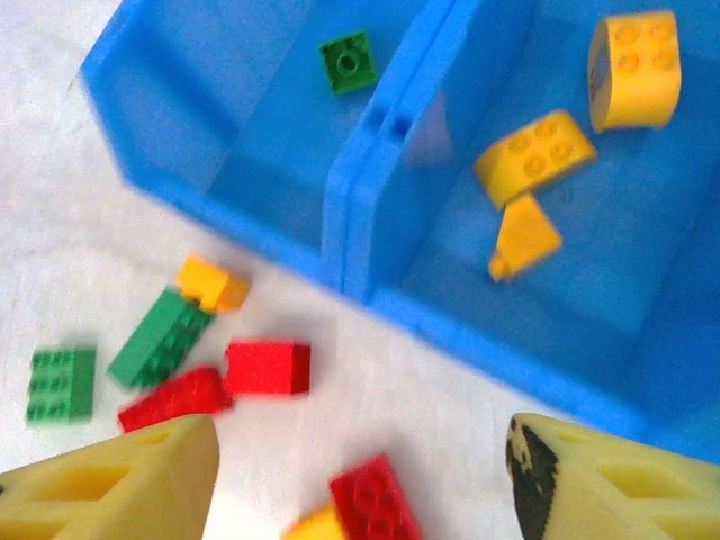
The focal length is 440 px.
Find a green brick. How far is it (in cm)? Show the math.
Position in the image: (155, 349)
Opposite edges: (128, 388), (191, 301)
Span in the image = √((191 - 128)² + (388 - 301)²) = 107 px
True span ≈ 6.2 cm
Depth = focal length × true span / span in the image = 440 × 6.2 / 107 = 25.5 cm
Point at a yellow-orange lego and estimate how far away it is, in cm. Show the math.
Position in the image: (633, 59)
Opposite edges: (587, 74), (680, 67)
Span in the image = √((680 - 587)² + (74 - 67)²) = 93 px
True span ≈ 4.8 cm
Depth = focal length × true span / span in the image = 440 × 4.8 / 93 = 22.7 cm
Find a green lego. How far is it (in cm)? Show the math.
Position in the image: (349, 62)
Opposite edges: (342, 39), (357, 88)
Span in the image = √((357 - 342)² + (88 - 39)²) = 51 px
True span ≈ 3.2 cm
Depth = focal length × true span / span in the image = 440 × 3.2 / 51 = 27.6 cm
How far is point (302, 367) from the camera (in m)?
0.252
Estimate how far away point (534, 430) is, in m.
0.080
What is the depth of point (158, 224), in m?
0.314
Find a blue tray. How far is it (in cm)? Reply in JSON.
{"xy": [605, 332], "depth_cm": 23.6}
